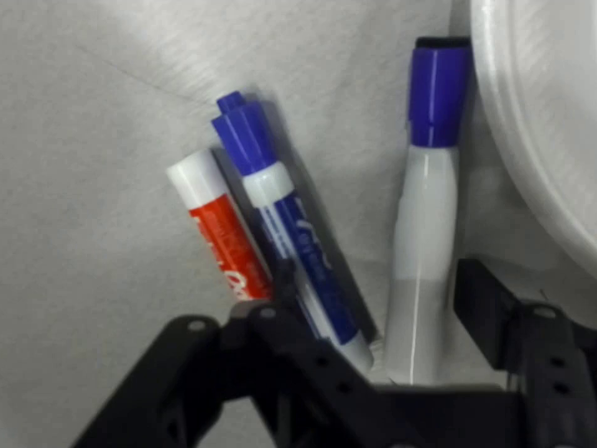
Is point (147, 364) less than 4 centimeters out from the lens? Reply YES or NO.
NO
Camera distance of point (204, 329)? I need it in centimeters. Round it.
11 centimeters
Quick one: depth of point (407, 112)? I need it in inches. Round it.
6 inches
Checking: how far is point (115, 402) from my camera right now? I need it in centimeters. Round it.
9 centimeters
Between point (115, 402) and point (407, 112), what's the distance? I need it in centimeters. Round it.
12 centimeters
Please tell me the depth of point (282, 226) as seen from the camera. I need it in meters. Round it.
0.17 meters
